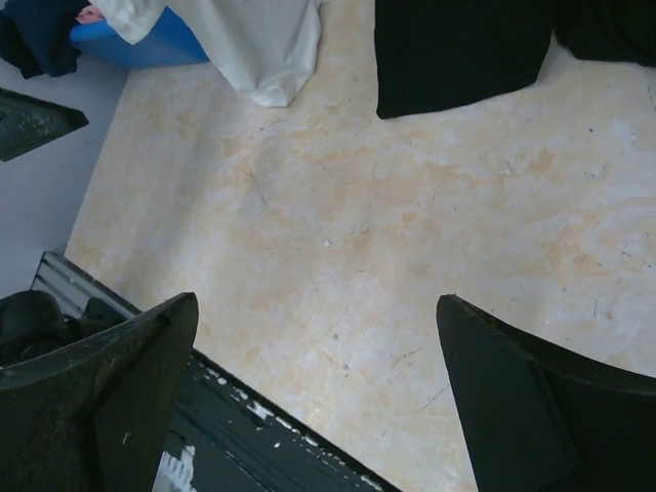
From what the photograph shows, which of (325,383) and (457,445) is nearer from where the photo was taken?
(457,445)

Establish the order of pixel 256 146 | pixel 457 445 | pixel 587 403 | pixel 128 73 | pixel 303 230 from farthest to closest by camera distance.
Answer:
pixel 128 73 → pixel 256 146 → pixel 303 230 → pixel 457 445 → pixel 587 403

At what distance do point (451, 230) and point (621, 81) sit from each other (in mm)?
160

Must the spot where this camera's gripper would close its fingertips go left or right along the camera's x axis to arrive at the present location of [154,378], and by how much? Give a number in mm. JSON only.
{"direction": "left", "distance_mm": 45}

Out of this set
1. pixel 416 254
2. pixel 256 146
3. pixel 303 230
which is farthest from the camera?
pixel 256 146

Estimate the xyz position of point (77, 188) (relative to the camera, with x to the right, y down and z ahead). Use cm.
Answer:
(-45.7, -11.2, 72.5)

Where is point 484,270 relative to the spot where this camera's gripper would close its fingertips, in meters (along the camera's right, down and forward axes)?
(0.126, -0.004, 0.164)

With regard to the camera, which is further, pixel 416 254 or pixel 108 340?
pixel 416 254

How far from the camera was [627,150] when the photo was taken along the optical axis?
278mm

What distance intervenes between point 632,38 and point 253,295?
385 mm

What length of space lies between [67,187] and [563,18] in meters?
0.77

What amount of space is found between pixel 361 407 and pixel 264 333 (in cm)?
12.8

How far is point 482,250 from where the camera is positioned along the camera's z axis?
1.041 ft

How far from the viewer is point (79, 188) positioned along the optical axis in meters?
0.73

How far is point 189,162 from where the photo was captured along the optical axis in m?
0.55

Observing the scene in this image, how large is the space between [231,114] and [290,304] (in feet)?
0.89

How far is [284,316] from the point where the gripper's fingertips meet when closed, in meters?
0.27

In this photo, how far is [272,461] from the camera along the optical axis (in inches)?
14.89

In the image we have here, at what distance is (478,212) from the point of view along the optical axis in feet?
1.06

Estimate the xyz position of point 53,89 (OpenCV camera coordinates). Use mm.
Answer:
(-449, -262, 651)

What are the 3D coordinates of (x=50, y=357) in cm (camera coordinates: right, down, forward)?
(-6.2, 2.4, 8.8)

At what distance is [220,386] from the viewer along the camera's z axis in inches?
17.00

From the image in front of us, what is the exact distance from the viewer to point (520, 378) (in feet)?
0.29

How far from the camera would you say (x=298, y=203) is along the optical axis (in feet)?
1.40

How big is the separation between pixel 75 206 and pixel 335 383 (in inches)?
24.89

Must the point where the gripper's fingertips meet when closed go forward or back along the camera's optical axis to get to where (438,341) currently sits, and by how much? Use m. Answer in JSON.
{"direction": "forward", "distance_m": 0.172}
